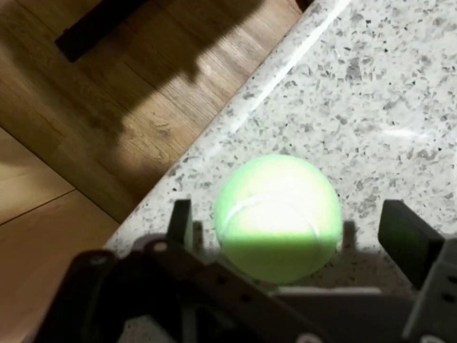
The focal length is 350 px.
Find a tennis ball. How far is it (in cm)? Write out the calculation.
Pixel: (279, 224)
Opposite edges: (265, 156), (290, 281)
Size in pixels = sqrt((290 - 265)**2 + (281 - 156)**2) = 127 px
Real size ~ 6.4 cm
Distance from the camera = focal length * real size / size in pixels = 350 * 6.4 / 127 = 17.6 cm
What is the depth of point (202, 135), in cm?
22.7
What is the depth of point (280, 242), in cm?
16.3
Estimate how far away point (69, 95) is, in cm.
107.9
